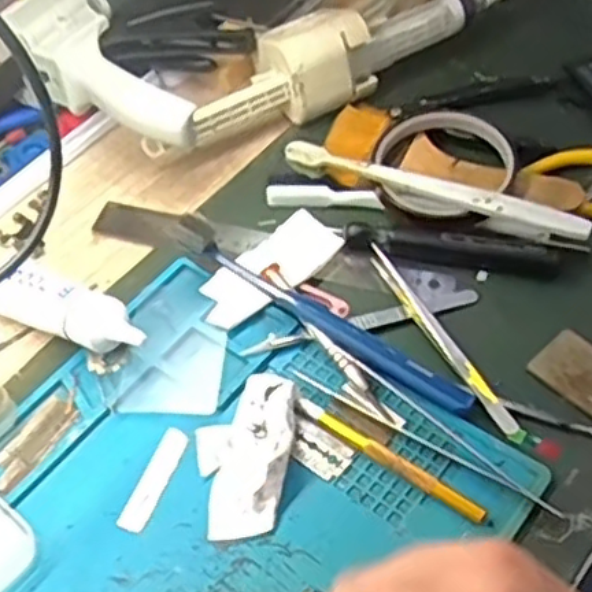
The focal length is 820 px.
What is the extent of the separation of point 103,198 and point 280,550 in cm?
26.7

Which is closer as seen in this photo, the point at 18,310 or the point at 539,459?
the point at 539,459

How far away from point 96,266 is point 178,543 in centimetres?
19.8

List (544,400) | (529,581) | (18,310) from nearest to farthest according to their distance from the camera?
(529,581), (544,400), (18,310)

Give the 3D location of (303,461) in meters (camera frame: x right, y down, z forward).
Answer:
(0.004, 0.084, 0.407)

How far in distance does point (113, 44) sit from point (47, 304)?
0.20m

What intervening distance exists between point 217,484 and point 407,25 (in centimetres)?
34.3

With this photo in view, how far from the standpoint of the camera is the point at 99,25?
54.7cm

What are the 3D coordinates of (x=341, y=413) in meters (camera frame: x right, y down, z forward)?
(0.024, 0.061, 0.420)

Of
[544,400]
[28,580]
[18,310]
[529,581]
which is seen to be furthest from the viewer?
[18,310]

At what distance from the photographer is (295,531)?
1.261 ft

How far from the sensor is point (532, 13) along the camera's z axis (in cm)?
64.0

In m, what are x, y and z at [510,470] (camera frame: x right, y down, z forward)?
(0.106, 0.086, 0.393)

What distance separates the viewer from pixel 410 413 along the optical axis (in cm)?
41.6

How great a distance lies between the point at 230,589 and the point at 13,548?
10.8cm

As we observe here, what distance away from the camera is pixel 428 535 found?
376mm

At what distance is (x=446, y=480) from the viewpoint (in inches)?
15.58

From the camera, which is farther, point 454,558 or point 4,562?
point 4,562

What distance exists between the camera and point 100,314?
442 millimetres

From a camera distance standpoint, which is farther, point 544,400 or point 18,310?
point 18,310

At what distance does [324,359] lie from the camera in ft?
1.45

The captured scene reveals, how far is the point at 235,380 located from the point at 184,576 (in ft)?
0.36

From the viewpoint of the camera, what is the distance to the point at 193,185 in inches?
21.52
